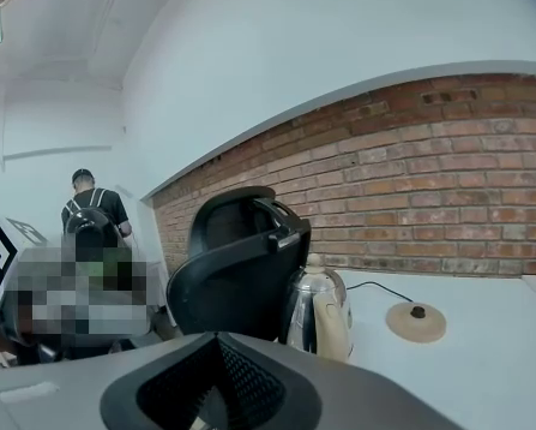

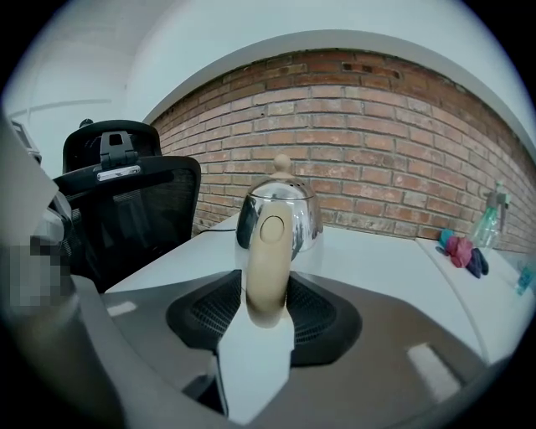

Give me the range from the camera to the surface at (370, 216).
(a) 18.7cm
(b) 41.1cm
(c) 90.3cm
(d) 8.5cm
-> (b)
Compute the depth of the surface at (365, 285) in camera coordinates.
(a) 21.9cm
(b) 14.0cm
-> (a)
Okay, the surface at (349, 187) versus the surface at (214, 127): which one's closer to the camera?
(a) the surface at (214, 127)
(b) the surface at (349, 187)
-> (b)
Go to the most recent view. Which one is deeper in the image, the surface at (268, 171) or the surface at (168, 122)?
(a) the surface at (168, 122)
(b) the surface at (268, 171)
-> (a)
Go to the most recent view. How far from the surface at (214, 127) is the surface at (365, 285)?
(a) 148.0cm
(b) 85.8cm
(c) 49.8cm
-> (b)
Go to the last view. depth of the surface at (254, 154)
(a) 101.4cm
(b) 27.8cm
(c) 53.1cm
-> (c)
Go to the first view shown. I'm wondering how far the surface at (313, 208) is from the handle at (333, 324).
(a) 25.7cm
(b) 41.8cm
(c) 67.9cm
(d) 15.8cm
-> (c)
